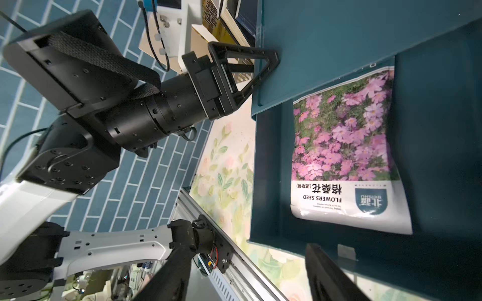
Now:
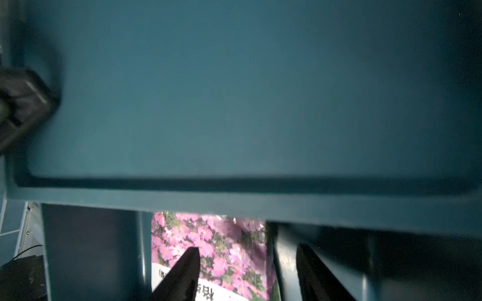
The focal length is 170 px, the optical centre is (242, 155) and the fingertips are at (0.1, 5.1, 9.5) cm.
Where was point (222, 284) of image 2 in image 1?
[348, 178]
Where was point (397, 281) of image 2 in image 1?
out of view
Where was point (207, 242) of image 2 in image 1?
[336, 153]
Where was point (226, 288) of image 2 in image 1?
[352, 180]
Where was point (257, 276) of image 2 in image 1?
[379, 158]
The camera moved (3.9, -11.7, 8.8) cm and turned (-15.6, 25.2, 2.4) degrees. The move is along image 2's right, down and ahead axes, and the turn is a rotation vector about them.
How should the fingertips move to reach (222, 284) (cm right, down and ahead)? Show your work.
Match in image 1: (348, 178)
Lens distortion: small
Without the rotation = (348, 178) rotated by (15.6, -25.2, -2.4) degrees = (262, 128)
Disparity in y = 128 - 284 = -156 px
Pixels from centre = 128 - 155 = -27 px
Depth = (focal length * move down - pixels from centre * move ahead) / disparity = (170 * (-11.7) - (-27) * 8.8) / (-156) = (-1989 - (-237.6)) / (-156) = -1751.4 / (-156) = 11.2 cm
Right of the camera ≈ -1.4 cm
Down from the camera ≈ 7.9 cm
From the fingertips = (right, down, depth) - fingertips = (-1.4, 7.9, 11.2) - (0.1, 5.1, 9.5) = (-1.5, 2.8, 1.7) cm
Would the fingertips close on that exact spot? no
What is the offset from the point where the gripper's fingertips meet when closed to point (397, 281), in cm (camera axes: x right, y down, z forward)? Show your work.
Match in image 1: out of view, so can't triangulate
Depth by eye ≈ 7.8 cm
Right of the camera ≈ 7.1 cm
Down from the camera ≈ 5.4 cm
From the fingertips = (right, down, depth) - fingertips = (7.1, 5.4, 7.8) - (0.1, 5.1, 9.5) = (7.0, 0.3, -1.7) cm
Would the fingertips close on that exact spot? no
